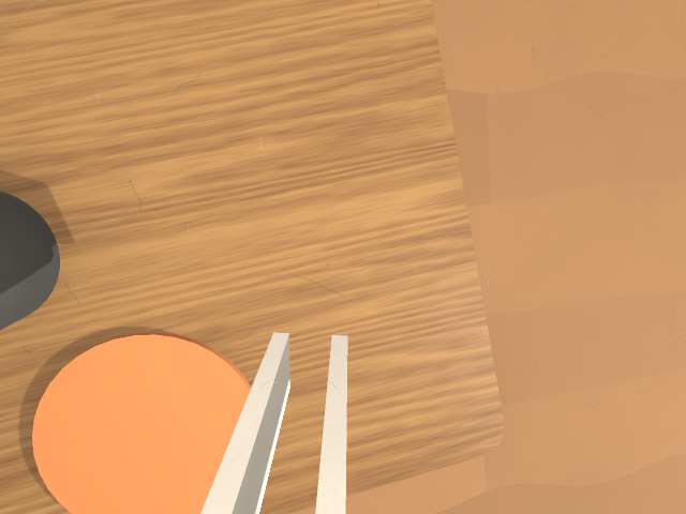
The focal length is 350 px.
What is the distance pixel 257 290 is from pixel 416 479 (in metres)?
0.135

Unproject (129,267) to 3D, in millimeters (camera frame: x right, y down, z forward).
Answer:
(-98, 5, 159)

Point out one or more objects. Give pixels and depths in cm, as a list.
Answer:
- coaster (138,425): 16.4 cm

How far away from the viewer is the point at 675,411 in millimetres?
205

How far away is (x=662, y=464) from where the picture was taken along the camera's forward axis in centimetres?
20.8

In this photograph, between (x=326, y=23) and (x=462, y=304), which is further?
(x=462, y=304)

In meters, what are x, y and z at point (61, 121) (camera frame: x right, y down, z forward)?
(-0.122, -0.059, 0.150)

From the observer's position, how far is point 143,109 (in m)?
0.153

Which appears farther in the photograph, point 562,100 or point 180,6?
point 562,100

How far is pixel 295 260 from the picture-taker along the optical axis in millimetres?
168

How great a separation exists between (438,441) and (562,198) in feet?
0.476

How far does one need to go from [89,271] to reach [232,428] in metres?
0.099

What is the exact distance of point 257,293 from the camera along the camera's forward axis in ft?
0.550

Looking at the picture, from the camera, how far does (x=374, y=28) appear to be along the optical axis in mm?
161

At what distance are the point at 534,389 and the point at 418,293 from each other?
0.289 feet

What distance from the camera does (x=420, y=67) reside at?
16.5 centimetres

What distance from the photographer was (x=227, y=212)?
16.2 cm
